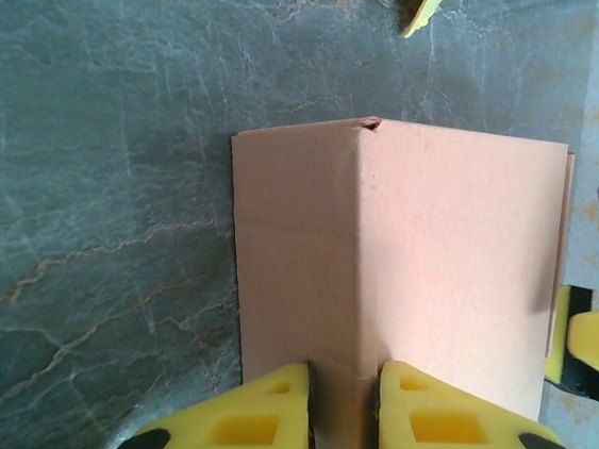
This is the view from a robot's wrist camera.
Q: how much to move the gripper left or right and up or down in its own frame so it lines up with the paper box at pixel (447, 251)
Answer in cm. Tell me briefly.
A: It's 2.7cm to the right and 2.0cm up.
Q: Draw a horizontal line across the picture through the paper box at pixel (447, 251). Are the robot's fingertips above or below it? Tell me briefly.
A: In the picture, the robot's fingertips are below the paper box at pixel (447, 251).
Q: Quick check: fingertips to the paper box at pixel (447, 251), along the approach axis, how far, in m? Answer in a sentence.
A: The paper box at pixel (447, 251) lies ahead of the gripper tips, along the gripper axis, by 0.026m.
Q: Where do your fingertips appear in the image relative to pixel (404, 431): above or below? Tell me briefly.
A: The fingertips appear above pixel (404, 431) in the image.
